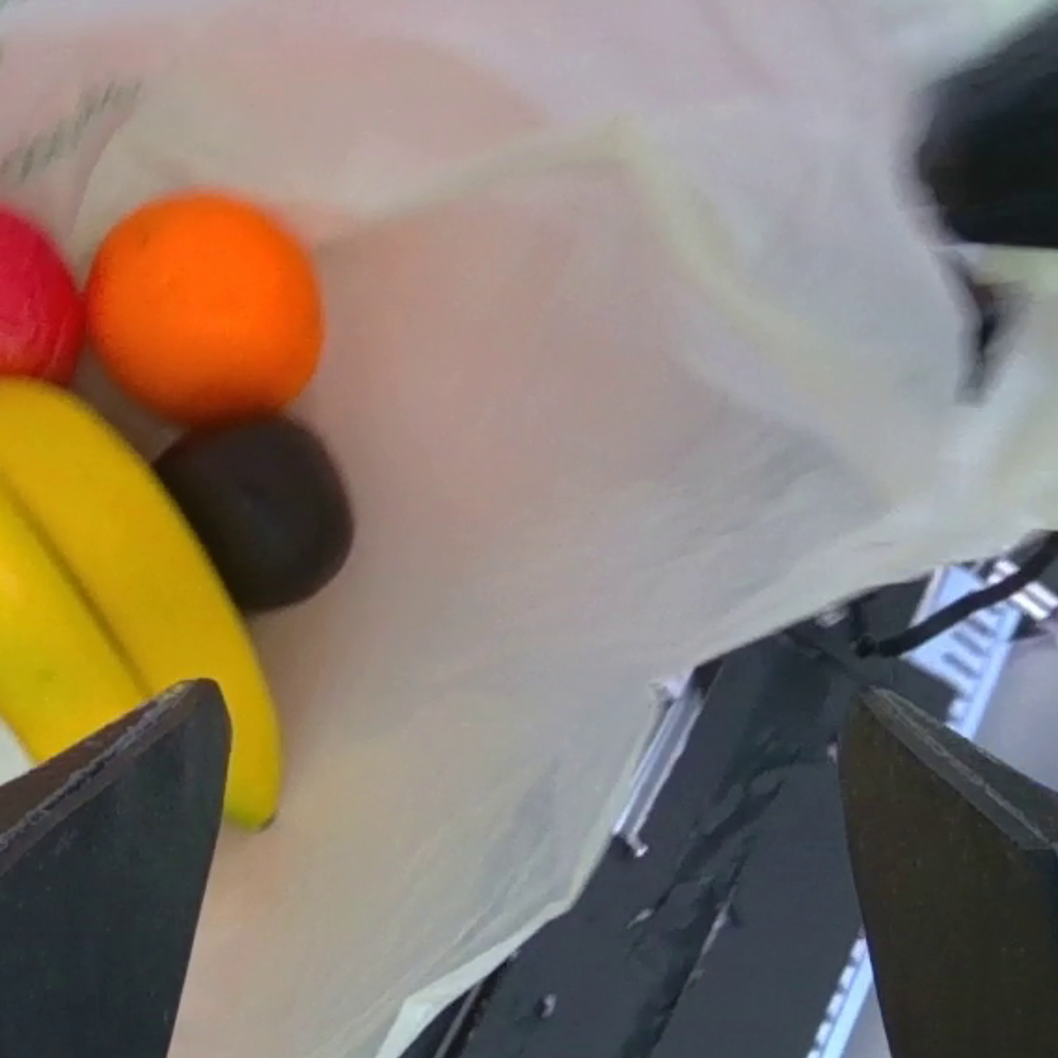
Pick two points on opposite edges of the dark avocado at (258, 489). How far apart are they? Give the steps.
Real span: about 5.9 cm
Edges: (220, 427), (320, 589)
Apparent span = sqrt((320 - 220)^2 + (589 - 427)^2) = 190 px
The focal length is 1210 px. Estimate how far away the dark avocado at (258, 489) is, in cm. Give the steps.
Distance = focal length * real span / apparent span = 1210 * 5.9 / 190 = 37.6 cm
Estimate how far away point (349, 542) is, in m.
0.385
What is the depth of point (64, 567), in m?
0.319
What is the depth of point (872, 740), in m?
0.138
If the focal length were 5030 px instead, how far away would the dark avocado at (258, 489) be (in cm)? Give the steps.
Distance = focal length * real span / apparent span = 5030 * 5.9 / 190 = 156.2 cm
